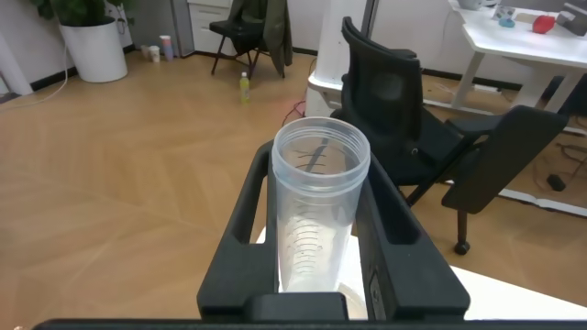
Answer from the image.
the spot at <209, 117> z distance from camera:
193.4 cm
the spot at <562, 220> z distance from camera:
139.4 cm
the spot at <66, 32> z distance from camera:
203.2 cm
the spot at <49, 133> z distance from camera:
171.0 cm
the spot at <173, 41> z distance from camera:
266.5 cm
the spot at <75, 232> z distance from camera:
119.0 cm
